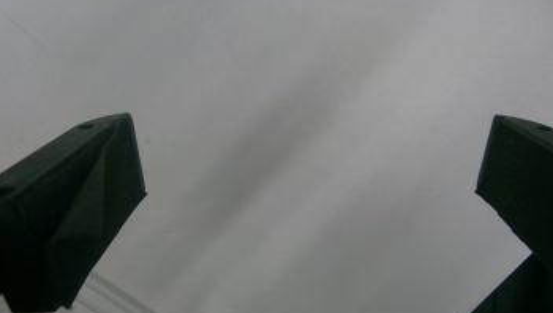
The tray at pixel [119, 309] — depth? Measure in centimeters. Just the number.
=> 19.7
Which is the more distant of the surface at [520, 305] and the surface at [182, 98]?
=> surface at [520, 305]
Can you measure the tray at pixel [119, 309] to the surface at [182, 98]? Measure in centimeters. Just the number.
=> 12.2
